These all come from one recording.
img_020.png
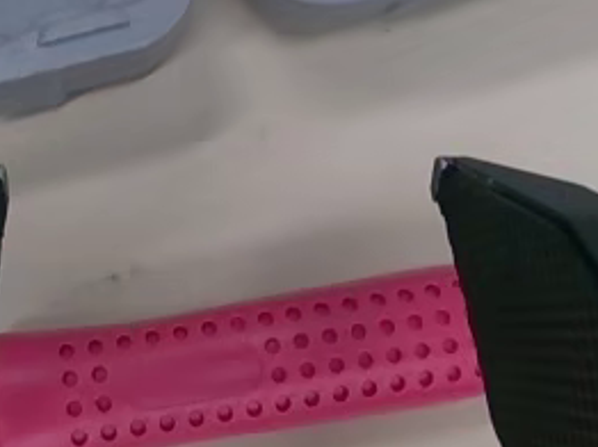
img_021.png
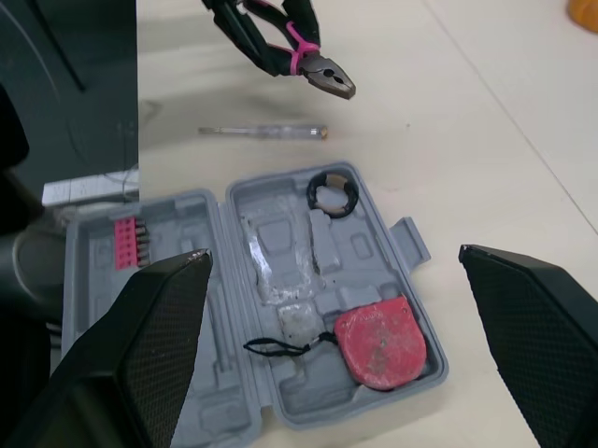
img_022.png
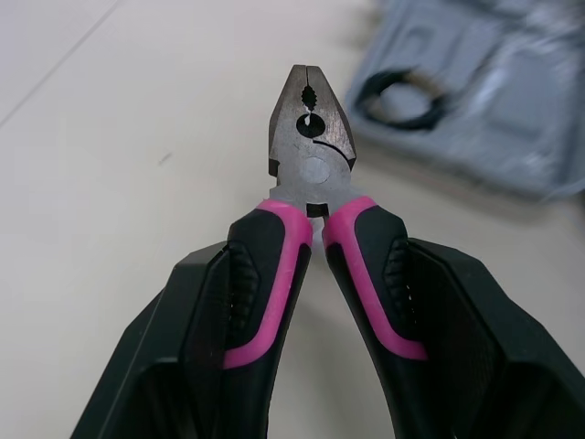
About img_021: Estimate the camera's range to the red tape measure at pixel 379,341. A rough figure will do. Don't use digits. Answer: twenty-six centimetres
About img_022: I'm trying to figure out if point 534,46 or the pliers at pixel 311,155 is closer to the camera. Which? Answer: the pliers at pixel 311,155
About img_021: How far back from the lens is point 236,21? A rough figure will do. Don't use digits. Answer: thirty-one centimetres
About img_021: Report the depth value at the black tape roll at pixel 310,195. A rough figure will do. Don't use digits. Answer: thirty-two centimetres
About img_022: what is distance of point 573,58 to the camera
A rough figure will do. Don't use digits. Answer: twenty centimetres
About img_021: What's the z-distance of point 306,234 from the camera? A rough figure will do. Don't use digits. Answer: thirty-one centimetres
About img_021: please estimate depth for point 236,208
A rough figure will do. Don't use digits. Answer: thirty-two centimetres
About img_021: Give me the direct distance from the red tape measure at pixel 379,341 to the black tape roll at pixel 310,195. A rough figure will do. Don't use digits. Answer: thirteen centimetres
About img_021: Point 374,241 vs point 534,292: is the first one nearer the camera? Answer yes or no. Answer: no
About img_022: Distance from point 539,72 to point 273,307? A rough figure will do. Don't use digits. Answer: twenty-one centimetres
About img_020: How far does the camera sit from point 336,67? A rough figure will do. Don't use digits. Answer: eighteen centimetres
